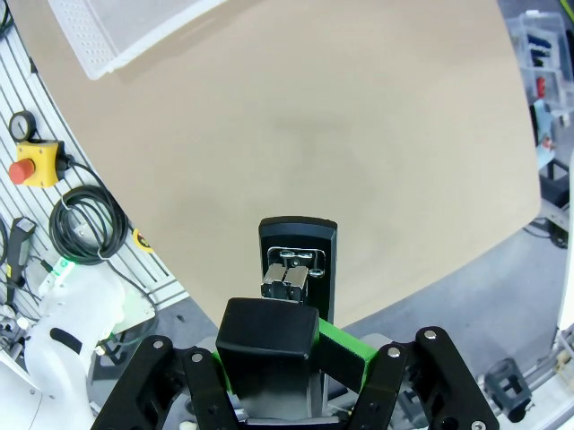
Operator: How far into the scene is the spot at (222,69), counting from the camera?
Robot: Its depth is about 33.8 centimeters.
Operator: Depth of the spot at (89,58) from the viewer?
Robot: Around 25.4 centimeters.
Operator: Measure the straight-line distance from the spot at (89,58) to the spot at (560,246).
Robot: I'd say 168.7 centimeters.
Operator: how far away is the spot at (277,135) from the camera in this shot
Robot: Its depth is about 37.8 centimeters.
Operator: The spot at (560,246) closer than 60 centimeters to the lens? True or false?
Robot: false
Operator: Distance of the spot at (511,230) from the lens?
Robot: That's 47.8 centimeters.
